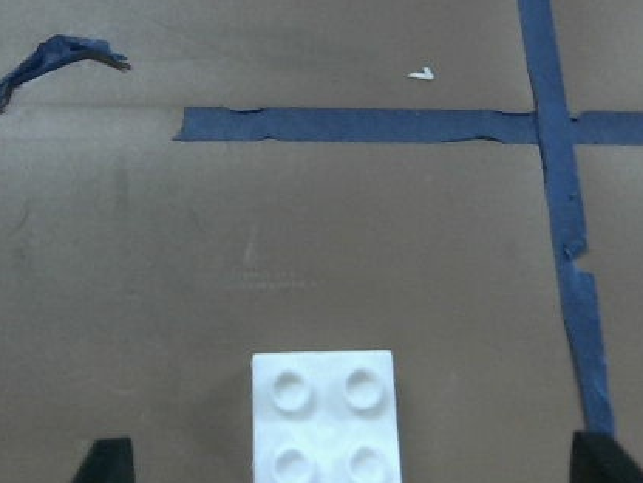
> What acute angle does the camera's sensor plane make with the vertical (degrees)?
75°
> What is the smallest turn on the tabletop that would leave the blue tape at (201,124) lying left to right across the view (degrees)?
2°
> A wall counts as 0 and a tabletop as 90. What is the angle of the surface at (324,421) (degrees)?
89°
